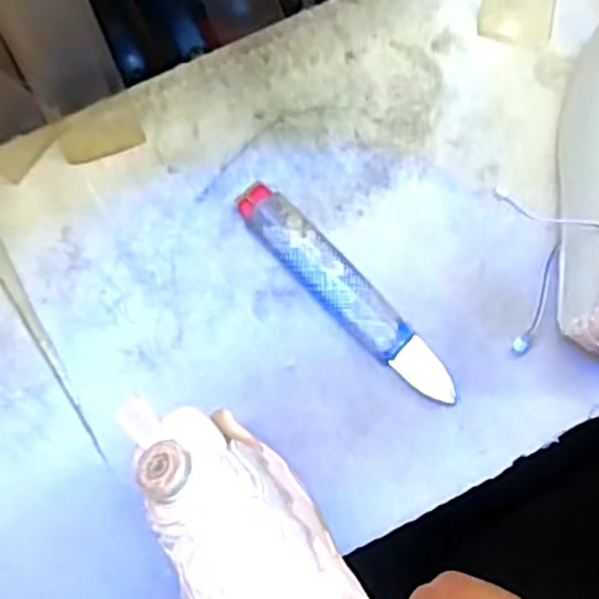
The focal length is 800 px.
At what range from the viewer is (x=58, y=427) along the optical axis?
459 millimetres

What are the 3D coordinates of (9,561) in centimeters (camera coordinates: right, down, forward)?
(-15.6, 14.3, 44.0)

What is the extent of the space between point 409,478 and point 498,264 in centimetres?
13.8

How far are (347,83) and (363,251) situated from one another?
0.104m

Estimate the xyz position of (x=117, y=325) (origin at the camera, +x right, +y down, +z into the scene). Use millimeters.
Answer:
(-100, 17, 474)

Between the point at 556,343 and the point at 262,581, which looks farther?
the point at 556,343

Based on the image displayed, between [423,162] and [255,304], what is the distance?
0.433ft

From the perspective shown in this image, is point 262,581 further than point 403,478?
No

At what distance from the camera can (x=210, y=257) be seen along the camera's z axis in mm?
484

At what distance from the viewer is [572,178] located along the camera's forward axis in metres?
0.461

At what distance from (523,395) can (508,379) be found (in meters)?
0.013

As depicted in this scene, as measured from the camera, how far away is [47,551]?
0.441 metres

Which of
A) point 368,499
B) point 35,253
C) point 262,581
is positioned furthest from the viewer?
point 35,253

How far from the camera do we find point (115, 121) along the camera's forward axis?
50.8cm

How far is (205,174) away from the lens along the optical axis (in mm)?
498

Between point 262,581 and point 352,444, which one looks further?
point 352,444

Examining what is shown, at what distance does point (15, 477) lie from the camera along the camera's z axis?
0.451 meters

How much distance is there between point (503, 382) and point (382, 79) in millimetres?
197

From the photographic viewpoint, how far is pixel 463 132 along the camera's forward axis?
1.627ft

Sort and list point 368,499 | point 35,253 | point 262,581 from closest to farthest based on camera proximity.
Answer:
1. point 262,581
2. point 368,499
3. point 35,253

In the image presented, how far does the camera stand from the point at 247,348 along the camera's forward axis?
46.7cm

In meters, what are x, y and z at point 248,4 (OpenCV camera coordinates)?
(-0.029, -0.190, 0.580)

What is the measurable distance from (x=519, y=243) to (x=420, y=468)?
0.147 m
